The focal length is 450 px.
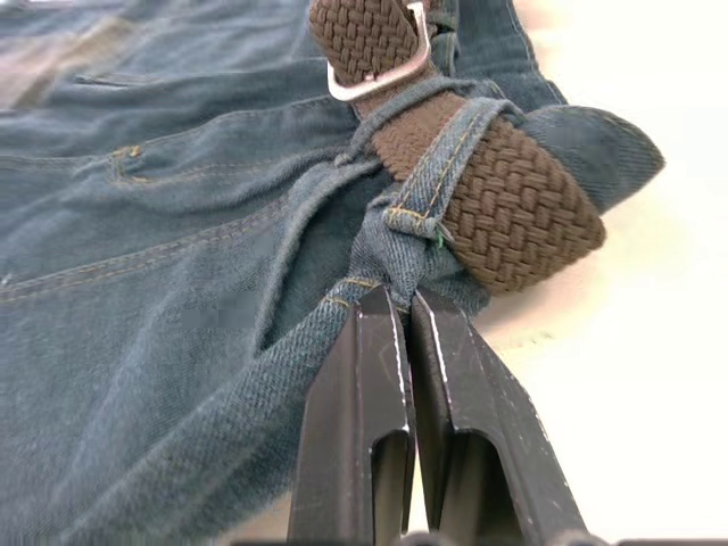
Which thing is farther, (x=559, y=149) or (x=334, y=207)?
(x=334, y=207)

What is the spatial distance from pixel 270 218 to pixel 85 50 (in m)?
0.269

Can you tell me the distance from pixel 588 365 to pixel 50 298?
18.7 cm

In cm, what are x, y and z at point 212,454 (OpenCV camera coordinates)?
(-3.0, 3.6, 8.9)

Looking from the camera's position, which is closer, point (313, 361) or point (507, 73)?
point (313, 361)

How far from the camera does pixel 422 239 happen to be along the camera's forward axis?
107 millimetres

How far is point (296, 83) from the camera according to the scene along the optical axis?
22.1 centimetres

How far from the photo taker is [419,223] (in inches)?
4.13

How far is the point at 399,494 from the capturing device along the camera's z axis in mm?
62

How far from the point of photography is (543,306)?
0.140m

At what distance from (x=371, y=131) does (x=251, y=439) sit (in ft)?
0.329

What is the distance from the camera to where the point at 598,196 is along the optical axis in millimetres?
116

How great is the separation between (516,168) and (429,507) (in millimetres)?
81

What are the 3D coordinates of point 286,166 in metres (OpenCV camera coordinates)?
(-0.029, -0.042, 0.173)

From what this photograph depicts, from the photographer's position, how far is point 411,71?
0.148 meters

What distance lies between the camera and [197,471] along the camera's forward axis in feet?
0.293

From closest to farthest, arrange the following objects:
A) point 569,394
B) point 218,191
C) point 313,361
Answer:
point 313,361 < point 569,394 < point 218,191

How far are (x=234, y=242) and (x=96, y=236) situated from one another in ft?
0.218

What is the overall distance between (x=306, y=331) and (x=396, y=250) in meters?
0.028

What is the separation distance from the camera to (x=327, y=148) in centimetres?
17.6

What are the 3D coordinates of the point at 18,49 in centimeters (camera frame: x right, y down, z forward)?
(-26.5, -17.5, 34.3)

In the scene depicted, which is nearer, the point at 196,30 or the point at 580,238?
the point at 580,238

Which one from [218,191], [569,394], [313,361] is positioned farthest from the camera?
[218,191]
